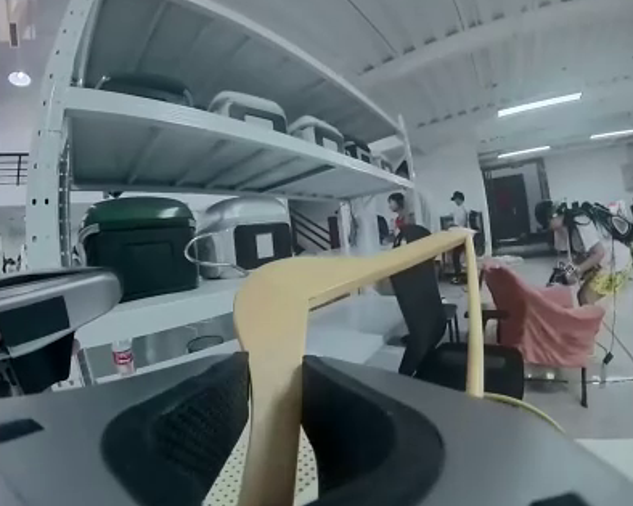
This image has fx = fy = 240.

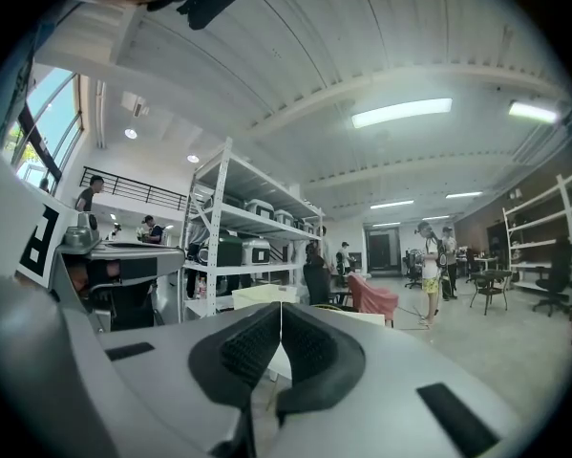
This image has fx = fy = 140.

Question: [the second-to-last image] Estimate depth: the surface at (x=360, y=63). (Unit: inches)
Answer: 82.7

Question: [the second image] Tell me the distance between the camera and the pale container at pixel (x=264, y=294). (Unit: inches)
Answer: 37.9

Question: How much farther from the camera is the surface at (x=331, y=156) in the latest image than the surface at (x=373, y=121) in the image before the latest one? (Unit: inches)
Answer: 37.3

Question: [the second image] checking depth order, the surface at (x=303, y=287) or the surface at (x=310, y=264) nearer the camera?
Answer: surface at (x=310, y=264)

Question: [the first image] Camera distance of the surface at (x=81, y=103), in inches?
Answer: 10.3

